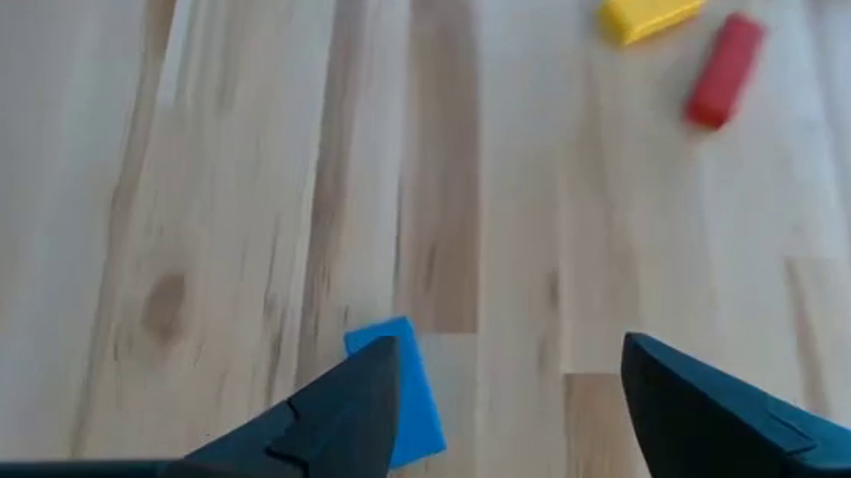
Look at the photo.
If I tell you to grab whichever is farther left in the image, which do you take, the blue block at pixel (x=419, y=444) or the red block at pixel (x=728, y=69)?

the blue block

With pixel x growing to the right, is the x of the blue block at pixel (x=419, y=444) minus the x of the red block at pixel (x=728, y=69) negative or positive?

negative

